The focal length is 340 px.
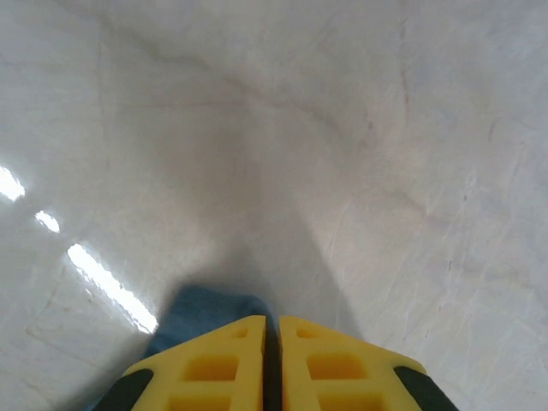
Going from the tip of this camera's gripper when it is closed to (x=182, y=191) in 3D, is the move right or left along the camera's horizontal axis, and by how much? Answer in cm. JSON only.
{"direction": "left", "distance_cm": 2.8}

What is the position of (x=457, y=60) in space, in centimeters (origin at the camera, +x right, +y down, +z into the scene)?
(6.3, -4.9, 11.1)

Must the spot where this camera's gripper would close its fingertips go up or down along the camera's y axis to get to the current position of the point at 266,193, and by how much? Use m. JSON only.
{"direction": "up", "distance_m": 0.039}

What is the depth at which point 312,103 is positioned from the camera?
10.4cm

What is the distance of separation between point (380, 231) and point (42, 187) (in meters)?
0.114

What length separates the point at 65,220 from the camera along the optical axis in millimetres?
99

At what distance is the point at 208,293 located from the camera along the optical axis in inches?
4.77

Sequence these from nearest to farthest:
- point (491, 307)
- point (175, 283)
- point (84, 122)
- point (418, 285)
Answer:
point (84, 122) → point (175, 283) → point (418, 285) → point (491, 307)

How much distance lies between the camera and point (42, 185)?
0.093 meters

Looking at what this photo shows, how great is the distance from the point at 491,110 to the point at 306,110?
0.072 meters

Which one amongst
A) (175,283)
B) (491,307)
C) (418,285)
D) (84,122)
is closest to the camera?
(84,122)

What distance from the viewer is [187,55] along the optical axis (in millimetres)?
90

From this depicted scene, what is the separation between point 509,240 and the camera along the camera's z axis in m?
0.152

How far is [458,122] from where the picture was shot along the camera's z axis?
0.394 feet

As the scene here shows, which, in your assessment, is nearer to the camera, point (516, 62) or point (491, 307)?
point (516, 62)

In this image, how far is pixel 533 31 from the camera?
4.47 inches

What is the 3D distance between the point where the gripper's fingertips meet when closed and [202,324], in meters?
0.042

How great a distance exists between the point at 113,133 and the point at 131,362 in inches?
3.36

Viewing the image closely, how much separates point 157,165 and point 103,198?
0.061 feet

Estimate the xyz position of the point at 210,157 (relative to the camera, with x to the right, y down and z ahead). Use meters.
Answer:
(-0.018, -0.015, 0.102)

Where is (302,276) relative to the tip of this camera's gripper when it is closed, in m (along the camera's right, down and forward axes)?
(0.012, -0.008, 0.037)

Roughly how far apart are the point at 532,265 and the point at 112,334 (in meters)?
0.190

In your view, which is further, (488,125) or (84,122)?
(488,125)

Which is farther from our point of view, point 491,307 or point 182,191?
point 491,307

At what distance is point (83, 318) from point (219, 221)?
0.186ft

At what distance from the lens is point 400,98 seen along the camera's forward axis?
111 mm

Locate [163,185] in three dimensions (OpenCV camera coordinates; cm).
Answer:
(-3.2, -0.6, 10.2)
